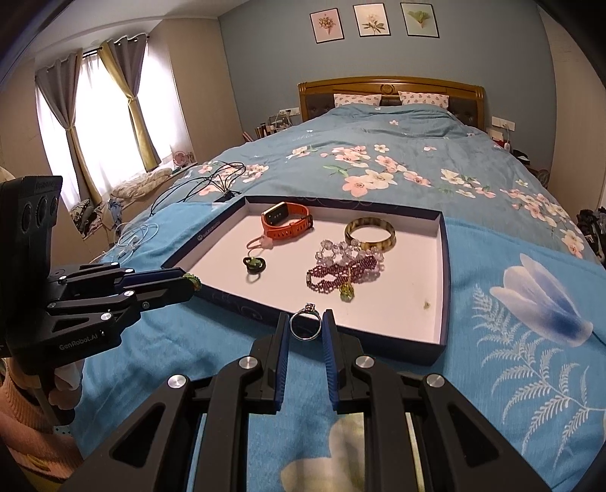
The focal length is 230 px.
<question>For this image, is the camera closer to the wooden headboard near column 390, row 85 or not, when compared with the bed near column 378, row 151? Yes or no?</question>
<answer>No.</answer>
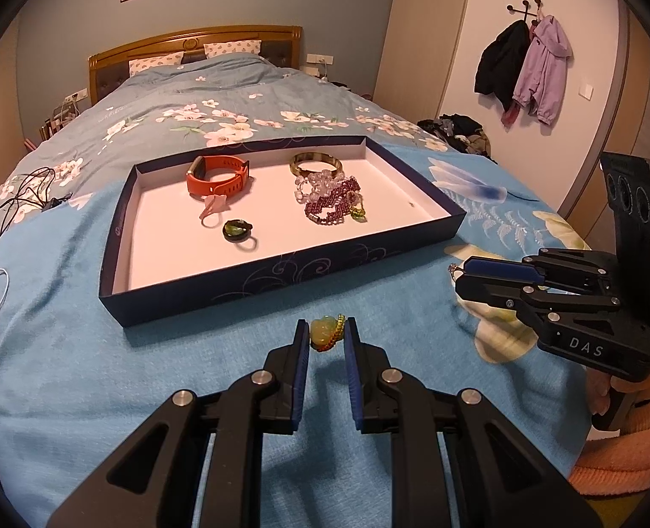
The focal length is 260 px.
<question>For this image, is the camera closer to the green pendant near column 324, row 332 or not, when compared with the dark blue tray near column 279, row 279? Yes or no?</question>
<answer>Yes.</answer>
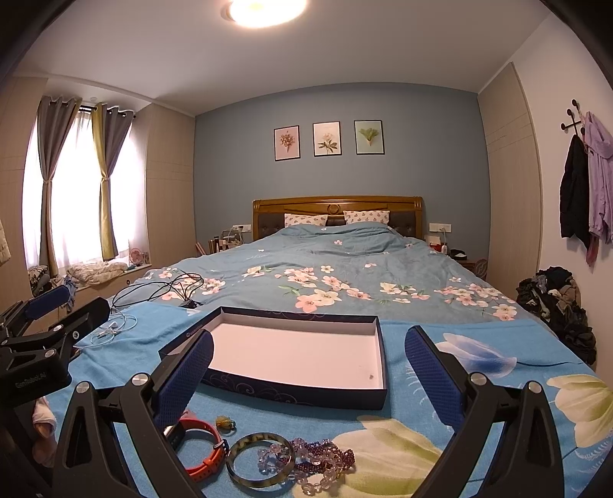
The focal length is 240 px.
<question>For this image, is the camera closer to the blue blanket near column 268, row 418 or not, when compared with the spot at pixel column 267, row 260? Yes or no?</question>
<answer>Yes.</answer>
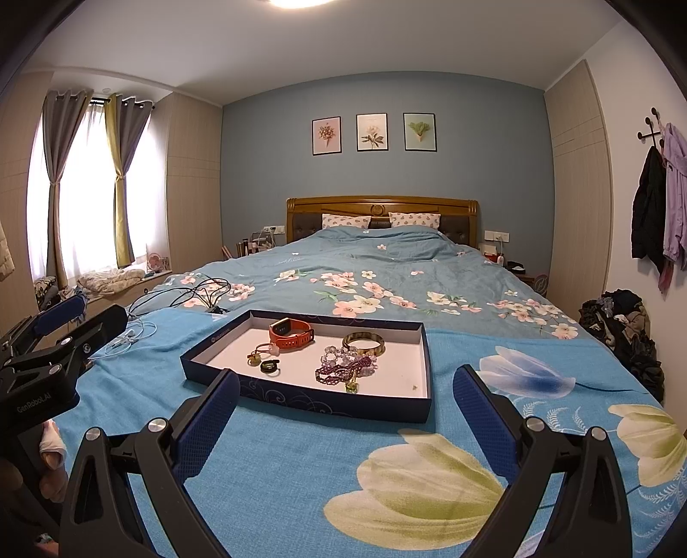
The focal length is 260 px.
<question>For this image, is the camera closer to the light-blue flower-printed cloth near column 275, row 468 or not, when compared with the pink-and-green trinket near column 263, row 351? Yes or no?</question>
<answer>Yes.</answer>
